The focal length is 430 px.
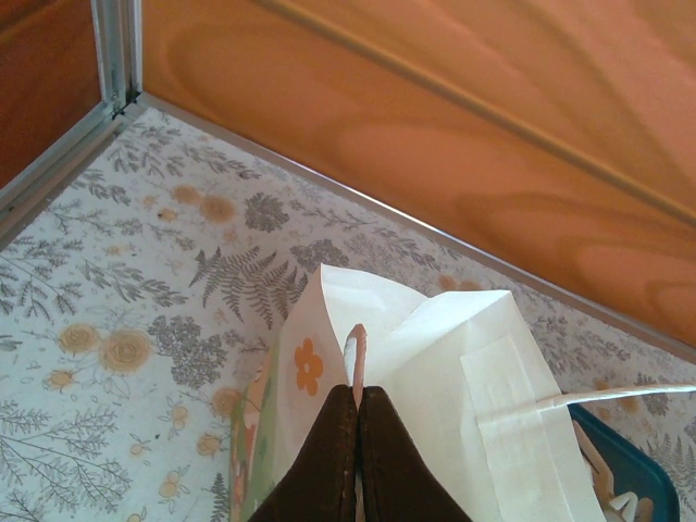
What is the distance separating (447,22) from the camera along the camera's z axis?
17.58 inches

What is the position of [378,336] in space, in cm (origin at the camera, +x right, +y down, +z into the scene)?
(1.6, 4.2, 23.1)

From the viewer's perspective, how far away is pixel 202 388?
0.396 m

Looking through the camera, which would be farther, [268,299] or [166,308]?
[268,299]

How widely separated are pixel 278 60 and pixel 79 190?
27.5 centimetres

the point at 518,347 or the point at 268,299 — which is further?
the point at 268,299

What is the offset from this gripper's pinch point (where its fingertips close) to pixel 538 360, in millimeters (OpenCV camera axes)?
(94, 18, 117)

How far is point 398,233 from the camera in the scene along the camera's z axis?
60.0 centimetres

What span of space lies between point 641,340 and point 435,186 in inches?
16.39

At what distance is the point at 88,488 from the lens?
12.84 inches

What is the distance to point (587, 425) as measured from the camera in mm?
525

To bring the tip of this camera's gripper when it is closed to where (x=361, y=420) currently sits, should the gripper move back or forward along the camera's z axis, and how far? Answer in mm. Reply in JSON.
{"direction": "back", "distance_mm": 20}

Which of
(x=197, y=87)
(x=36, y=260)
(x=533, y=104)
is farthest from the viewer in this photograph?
(x=197, y=87)

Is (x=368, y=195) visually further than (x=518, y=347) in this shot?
Yes

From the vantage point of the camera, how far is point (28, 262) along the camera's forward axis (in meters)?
0.399

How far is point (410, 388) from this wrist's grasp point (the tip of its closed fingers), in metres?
0.179

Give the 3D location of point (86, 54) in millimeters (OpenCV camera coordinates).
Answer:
(-320, -250, 511)

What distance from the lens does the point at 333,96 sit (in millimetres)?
539

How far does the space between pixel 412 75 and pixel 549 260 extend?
0.361 meters

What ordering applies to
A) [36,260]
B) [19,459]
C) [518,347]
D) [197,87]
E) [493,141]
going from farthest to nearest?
[197,87], [493,141], [36,260], [19,459], [518,347]

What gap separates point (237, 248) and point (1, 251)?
8.72 inches

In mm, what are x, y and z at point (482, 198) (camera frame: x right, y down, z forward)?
(190, -87, 604)

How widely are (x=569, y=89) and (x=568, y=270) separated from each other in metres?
0.301

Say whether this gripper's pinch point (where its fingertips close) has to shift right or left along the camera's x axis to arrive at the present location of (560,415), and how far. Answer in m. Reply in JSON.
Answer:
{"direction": "right", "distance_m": 0.098}

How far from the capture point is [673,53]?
0.421m

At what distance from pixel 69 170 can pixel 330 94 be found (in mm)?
320

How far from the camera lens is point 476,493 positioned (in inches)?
8.72
